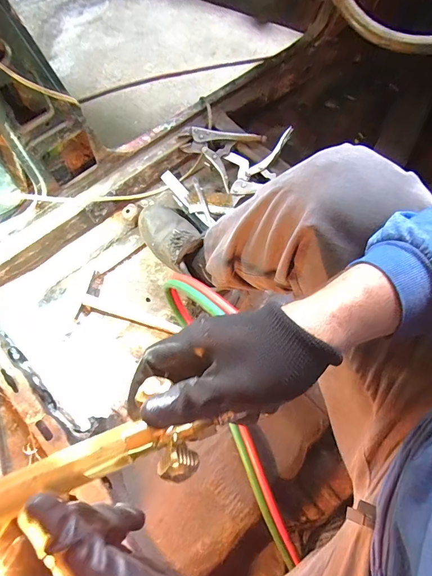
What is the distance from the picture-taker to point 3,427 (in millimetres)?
663

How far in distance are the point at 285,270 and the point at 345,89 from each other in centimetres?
100.6

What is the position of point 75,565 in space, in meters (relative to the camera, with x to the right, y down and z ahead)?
(-0.087, 0.173, 0.217)

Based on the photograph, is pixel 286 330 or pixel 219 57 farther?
pixel 219 57

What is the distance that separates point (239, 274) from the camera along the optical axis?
0.564 m

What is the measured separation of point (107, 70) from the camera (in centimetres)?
164.0

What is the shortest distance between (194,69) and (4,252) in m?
1.271

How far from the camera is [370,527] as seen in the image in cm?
33.1

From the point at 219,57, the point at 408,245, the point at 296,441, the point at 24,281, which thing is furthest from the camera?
the point at 219,57

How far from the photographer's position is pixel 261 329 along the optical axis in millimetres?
242

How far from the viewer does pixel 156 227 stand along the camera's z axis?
2.664 ft

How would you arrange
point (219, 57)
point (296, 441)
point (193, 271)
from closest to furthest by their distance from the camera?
point (296, 441) → point (193, 271) → point (219, 57)

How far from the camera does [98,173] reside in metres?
0.808

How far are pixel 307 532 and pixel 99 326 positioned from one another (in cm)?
60.4

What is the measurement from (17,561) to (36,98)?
66.4 centimetres

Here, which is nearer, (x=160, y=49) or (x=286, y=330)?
(x=286, y=330)

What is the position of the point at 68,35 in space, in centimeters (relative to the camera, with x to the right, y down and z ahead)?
(-75.2, -128.5, 177.1)

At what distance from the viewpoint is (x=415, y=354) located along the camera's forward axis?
364 mm

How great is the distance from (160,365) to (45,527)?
0.396ft

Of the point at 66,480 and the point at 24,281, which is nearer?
the point at 66,480

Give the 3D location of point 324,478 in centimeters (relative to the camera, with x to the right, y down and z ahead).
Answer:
(22.7, 39.8, 72.7)

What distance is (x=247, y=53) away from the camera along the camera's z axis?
165.4 centimetres

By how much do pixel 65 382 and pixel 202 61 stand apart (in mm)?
1556
